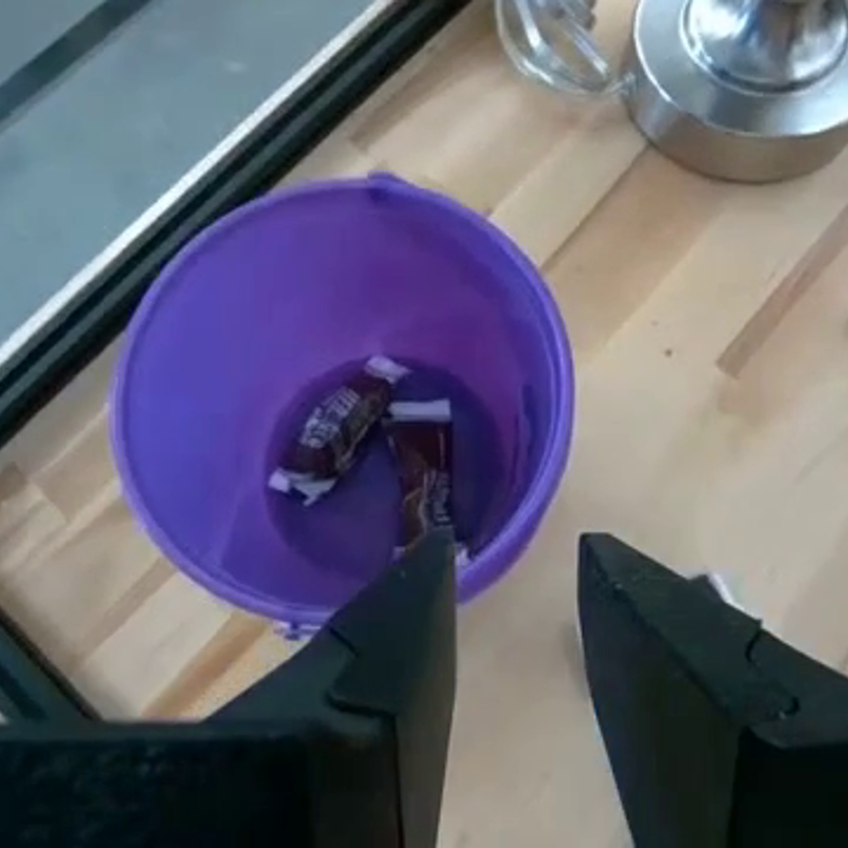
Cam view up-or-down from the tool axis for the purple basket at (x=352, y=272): up
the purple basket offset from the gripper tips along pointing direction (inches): 8.2
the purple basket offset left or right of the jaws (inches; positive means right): -1.9
